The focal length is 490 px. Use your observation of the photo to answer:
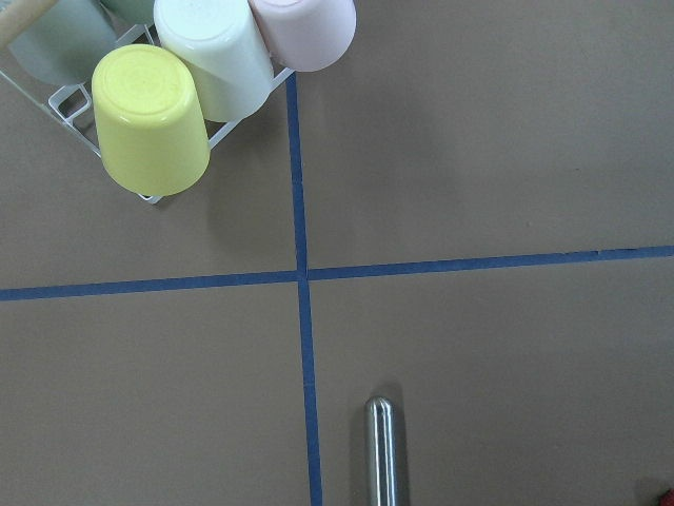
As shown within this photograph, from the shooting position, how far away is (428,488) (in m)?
0.41

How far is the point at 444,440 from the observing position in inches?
16.22

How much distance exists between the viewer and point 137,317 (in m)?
0.42

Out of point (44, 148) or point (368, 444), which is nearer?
point (368, 444)

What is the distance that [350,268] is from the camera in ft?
1.41

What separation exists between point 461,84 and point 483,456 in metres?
0.33

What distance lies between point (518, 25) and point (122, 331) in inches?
18.07

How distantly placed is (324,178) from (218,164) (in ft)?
0.32

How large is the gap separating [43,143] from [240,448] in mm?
320

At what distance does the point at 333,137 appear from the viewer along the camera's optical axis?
1.467 feet

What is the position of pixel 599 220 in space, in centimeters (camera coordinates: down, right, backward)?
(-3.2, 23.7, -44.3)

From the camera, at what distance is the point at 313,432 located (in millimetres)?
409

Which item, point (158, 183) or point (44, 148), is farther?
point (44, 148)

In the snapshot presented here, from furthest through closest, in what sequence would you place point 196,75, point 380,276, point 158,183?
point 380,276
point 158,183
point 196,75

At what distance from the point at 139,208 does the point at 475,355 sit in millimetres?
320

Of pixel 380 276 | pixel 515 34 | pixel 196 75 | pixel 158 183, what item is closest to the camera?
pixel 196 75

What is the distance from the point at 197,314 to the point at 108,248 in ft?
0.32

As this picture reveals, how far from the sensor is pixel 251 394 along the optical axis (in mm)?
412

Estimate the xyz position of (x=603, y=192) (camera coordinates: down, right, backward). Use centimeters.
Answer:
(-5.8, 24.3, -44.7)

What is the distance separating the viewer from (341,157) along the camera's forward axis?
1.459ft

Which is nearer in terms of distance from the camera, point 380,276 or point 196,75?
point 196,75

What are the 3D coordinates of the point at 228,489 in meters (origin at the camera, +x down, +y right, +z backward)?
(0.191, -0.090, -0.401)

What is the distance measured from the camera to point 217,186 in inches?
17.21
